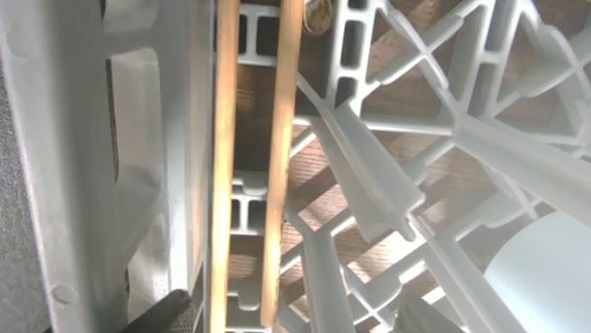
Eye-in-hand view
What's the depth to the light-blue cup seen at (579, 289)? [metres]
about 0.123 metres
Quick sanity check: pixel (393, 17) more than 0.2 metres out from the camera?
no
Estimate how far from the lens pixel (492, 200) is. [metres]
about 0.162 metres
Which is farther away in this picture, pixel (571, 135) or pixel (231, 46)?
pixel (571, 135)
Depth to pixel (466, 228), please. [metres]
about 0.160 metres
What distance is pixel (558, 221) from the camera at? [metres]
about 0.140 metres
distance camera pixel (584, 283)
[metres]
about 0.122 metres
